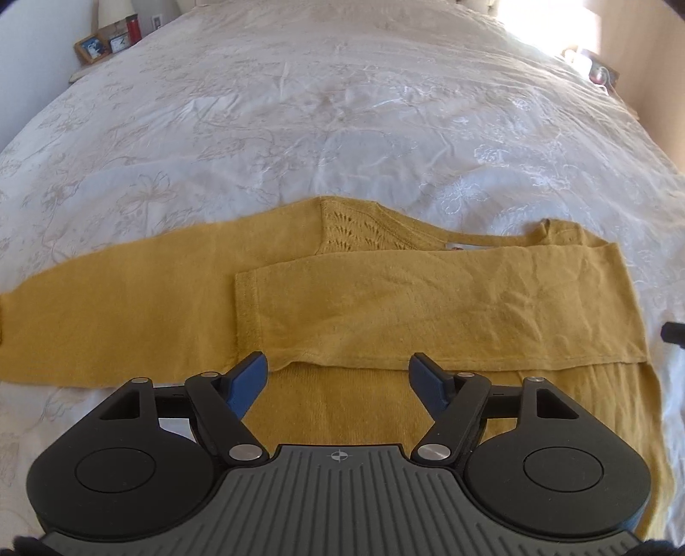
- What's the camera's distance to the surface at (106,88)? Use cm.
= 46.0
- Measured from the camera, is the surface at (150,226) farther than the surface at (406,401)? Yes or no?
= yes
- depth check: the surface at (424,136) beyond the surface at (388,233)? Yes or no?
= yes
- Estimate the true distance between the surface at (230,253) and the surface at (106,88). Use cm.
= 63.4
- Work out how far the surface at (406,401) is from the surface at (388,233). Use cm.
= 14.0
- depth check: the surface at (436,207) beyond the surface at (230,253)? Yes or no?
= yes
